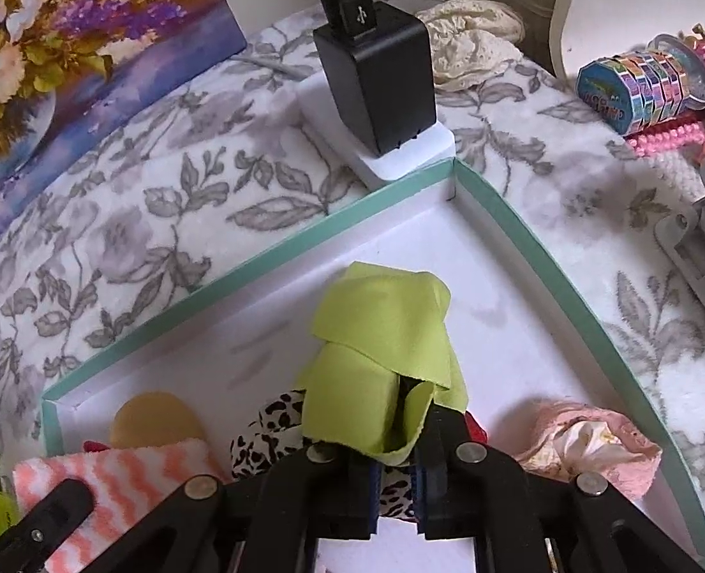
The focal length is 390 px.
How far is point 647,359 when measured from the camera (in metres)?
0.142

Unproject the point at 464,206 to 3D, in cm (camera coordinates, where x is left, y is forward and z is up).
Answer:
(-5.8, 19.5, 4.1)

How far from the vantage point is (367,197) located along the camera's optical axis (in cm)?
18.0

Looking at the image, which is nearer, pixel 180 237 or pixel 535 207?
pixel 535 207

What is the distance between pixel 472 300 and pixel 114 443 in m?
0.191

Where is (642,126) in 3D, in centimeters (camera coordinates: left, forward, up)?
(-18.7, 18.8, 10.4)

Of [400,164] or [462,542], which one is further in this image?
[400,164]

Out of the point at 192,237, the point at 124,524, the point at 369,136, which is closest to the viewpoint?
the point at 124,524

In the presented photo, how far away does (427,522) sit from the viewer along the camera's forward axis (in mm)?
64

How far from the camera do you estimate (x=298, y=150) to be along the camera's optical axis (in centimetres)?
24.7

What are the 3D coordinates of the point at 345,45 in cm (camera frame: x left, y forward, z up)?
(0.5, 13.6, 9.6)

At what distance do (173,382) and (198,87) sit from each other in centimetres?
27.7

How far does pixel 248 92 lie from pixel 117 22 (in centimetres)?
16.4

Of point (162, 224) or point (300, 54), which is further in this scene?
point (300, 54)

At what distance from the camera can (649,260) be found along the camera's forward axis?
0.160 meters

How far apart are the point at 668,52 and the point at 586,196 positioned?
150mm

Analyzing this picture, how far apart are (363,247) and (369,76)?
3.46 inches

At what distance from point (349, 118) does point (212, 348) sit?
0.140 m

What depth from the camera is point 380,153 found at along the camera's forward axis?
0.617 ft

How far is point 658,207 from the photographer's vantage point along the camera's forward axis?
169mm

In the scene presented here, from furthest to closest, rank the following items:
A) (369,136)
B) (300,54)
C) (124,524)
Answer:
(300,54) → (369,136) → (124,524)

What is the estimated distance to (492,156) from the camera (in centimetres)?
21.0

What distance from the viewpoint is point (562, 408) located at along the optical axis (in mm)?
132
